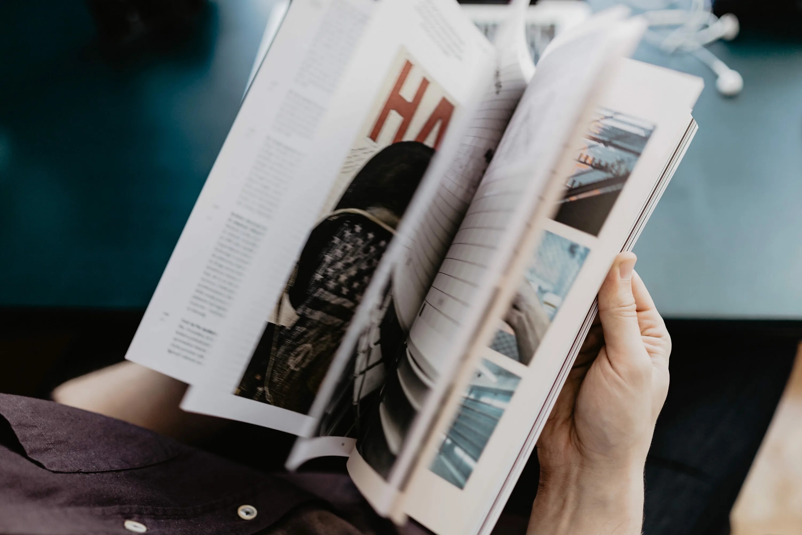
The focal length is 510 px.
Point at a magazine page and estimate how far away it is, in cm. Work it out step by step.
Pixel: (480, 261)
Opposite edges: (364, 493), (609, 28)
Size in pixels = sqrt((609 - 364)**2 + (493 - 28)**2) = 526 px
Physical size ~ 26.5 cm
Distance = focal length * physical size / size in pixels = 510 * 26.5 / 526 = 25.7 cm
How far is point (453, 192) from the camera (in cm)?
31.7
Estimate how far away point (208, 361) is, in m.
0.315
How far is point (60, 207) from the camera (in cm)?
38.1
